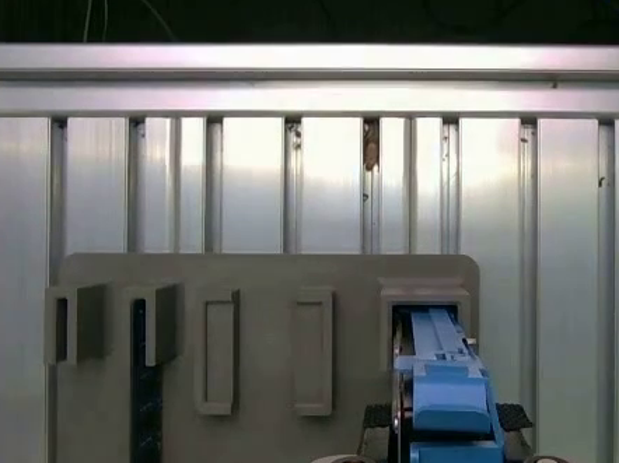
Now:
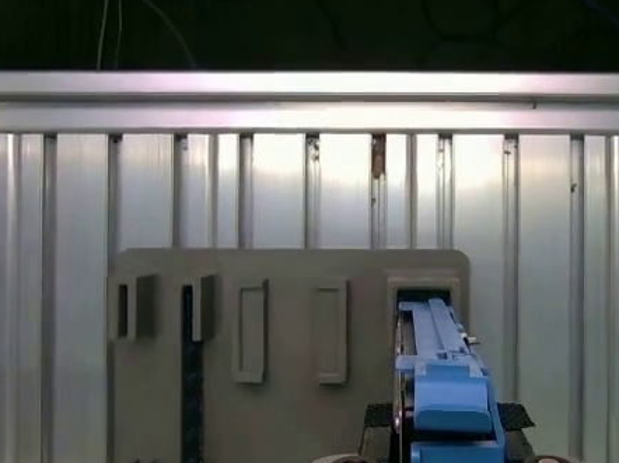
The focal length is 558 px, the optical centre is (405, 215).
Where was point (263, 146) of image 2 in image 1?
[235, 132]
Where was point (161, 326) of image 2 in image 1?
[112, 347]
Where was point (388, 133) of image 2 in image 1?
[383, 117]
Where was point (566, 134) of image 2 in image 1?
[593, 119]
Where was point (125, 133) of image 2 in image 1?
[71, 117]
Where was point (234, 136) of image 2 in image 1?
[200, 120]
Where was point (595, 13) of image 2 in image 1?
[602, 4]
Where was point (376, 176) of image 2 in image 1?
[368, 168]
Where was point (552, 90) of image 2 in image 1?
[576, 66]
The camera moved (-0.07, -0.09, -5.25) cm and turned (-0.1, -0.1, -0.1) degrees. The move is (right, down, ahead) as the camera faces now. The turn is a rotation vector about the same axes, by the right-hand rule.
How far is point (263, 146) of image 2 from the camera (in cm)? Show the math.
In image 1: (235, 132)
Lens distortion: small
With the camera's turn undone = (235, 132) rotated by (0.1, 0.1, 0.1) degrees = (236, 131)
Disparity in x = 236 - 263 = -27 px
Pixels from centre = 236 - 405 = -169 px
Depth = (focal length * move right - pixels from centre * move ahead) / disparity = (558 * (-0.07) - (-169) * (-5.25)) / (-27) = (-39.06 - 887.25) / (-27) = -926.31 / (-27) = 34.3 cm
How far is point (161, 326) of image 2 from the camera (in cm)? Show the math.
In image 1: (112, 347)
Lens distortion: small
With the camera's turn undone = (112, 347) rotated by (0.1, 0.1, 0.1) degrees = (113, 345)
Disparity in x = 113 - 161 = -48 px
Pixels from centre = 113 - 405 = -292 px
Depth = (focal length * move right - pixels from centre * move ahead) / disparity = (558 * (-0.07) - (-292) * (-5.25)) / (-48) = (-39.06 - 1533) / (-48) = -1572.06 / (-48) = 32.8 cm
